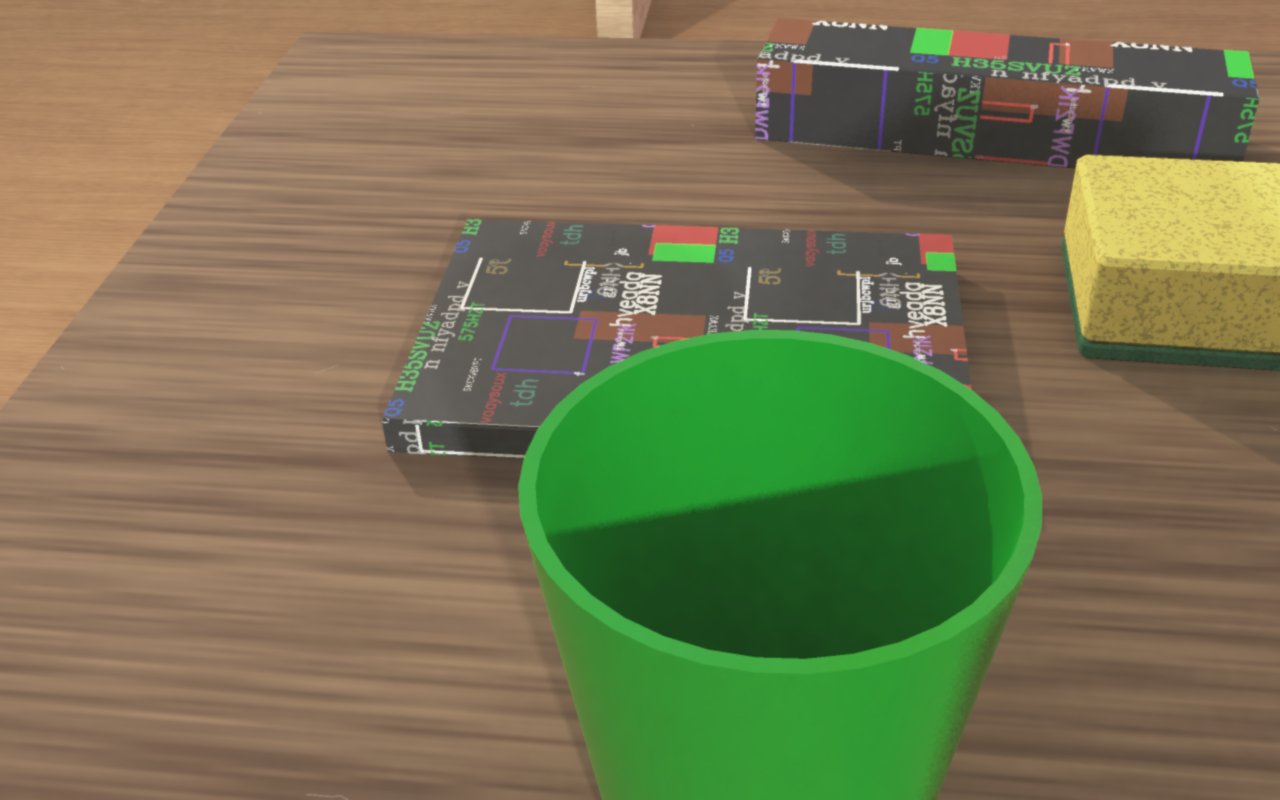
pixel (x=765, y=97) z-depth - 57.1 centimeters.
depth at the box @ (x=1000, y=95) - 54.4 centimeters.
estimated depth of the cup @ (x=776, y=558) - 30.3 centimeters.
